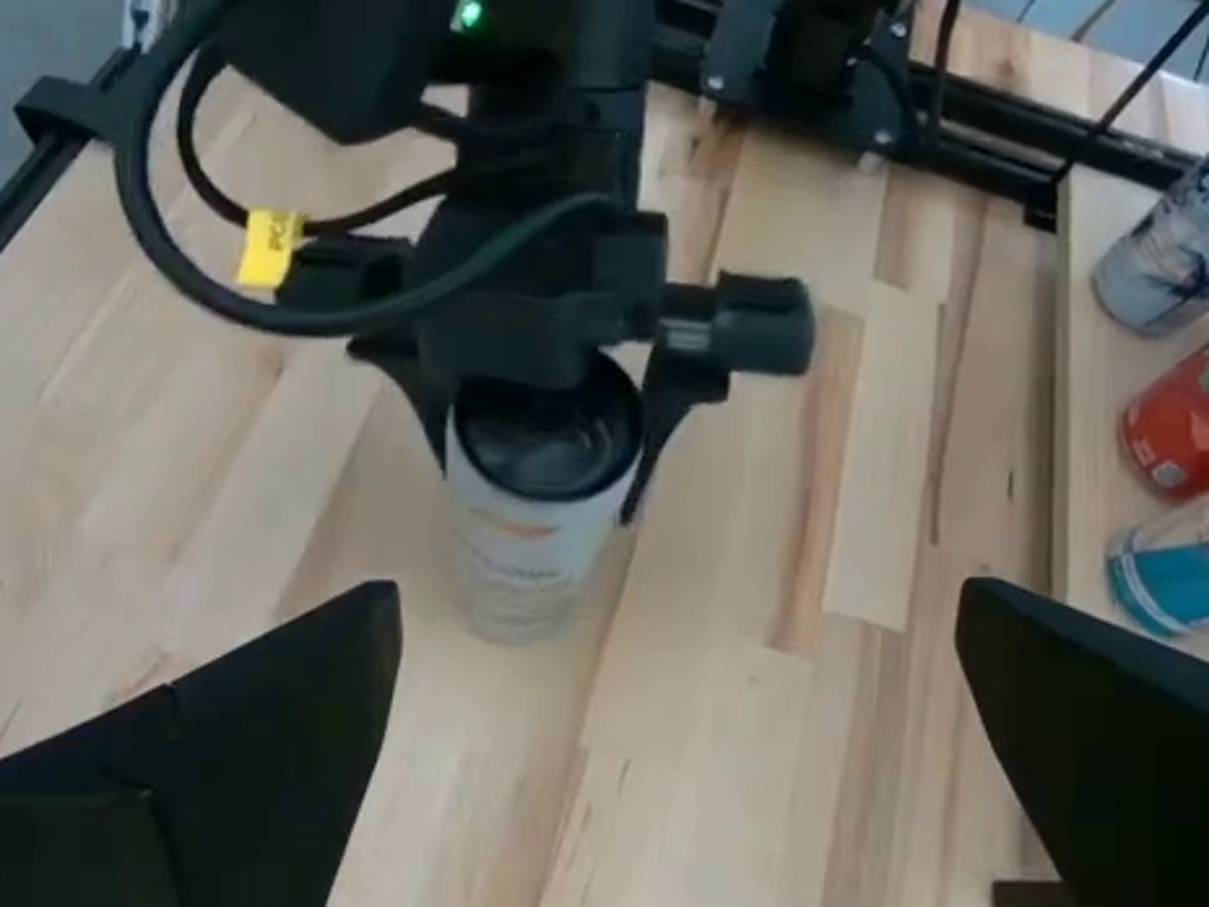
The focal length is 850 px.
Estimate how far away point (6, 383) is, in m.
0.378
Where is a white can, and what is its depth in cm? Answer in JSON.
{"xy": [544, 445], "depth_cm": 27.5}
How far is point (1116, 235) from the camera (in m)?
0.470
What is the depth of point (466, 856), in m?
0.327
